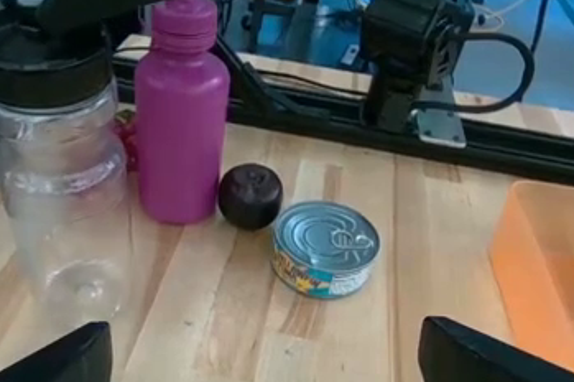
Q: In a left-right mirrored copy of the photo, which side of the pink bottle located at (181, 74) is the can located at (326, 239) on, right or left?
A: left
Q: Does moving the black lid located at (38, 71) a short way to the right in the image take it farther from the can located at (326, 239)?
A: no
Q: After a quarter turn clockwise of the image, which of the black lid located at (38, 71) or the can located at (326, 239) lies closer to the right edge?
A: the black lid
Q: If the photo is trimmed a little at a time from the bottom, which of the can located at (326, 239) or the pink bottle located at (181, 74) gets cut off first?
A: the can
Q: Which side of the pink bottle located at (181, 74) would I tap, right or left as seen in the image, to move it closer to the black lid located at (38, 71)?
A: right
Q: Using a camera frame where z increases straight out from the lens, is the z value of the pink bottle located at (181, 74) smaller than that of the black lid located at (38, 71)?
A: no
